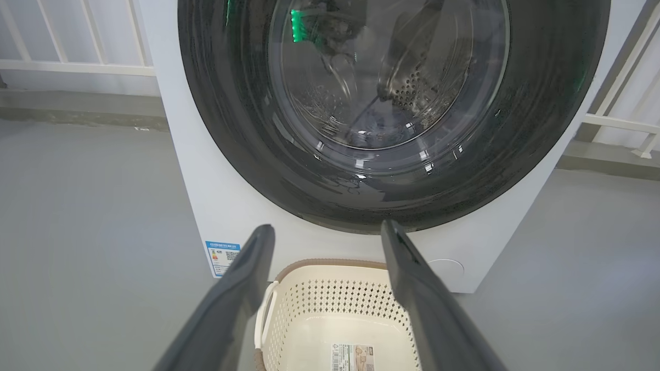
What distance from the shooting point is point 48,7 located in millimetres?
823

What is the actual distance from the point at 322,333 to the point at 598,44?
566mm

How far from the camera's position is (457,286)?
551 millimetres

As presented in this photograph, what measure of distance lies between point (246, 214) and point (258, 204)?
3.2 cm

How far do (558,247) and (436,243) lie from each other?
20.81 inches

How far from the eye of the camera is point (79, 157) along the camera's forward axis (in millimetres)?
833

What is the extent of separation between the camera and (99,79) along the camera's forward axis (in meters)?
1.012

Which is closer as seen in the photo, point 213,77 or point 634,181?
point 213,77

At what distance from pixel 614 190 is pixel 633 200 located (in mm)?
74

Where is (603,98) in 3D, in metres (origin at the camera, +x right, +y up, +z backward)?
(1.181, 0.378, -1.078)

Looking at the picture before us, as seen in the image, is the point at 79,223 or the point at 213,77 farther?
the point at 79,223

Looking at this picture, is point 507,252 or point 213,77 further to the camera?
point 507,252

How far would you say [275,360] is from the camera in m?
0.410

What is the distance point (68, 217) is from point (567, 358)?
1138 millimetres

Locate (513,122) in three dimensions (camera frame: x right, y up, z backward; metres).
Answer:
(0.229, 0.079, -0.324)

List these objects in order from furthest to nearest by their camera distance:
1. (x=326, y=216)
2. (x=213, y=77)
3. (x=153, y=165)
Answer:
(x=153, y=165)
(x=326, y=216)
(x=213, y=77)

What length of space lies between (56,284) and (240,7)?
25.28 inches

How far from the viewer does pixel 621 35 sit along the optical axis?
279mm

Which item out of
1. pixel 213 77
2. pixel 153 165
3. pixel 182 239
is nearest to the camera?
pixel 213 77

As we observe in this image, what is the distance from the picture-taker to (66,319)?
46.8cm

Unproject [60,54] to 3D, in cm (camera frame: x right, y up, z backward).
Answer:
(-96.4, 46.9, -91.1)

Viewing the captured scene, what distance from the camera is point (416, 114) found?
0.369 m

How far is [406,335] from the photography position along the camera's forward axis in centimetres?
49.3
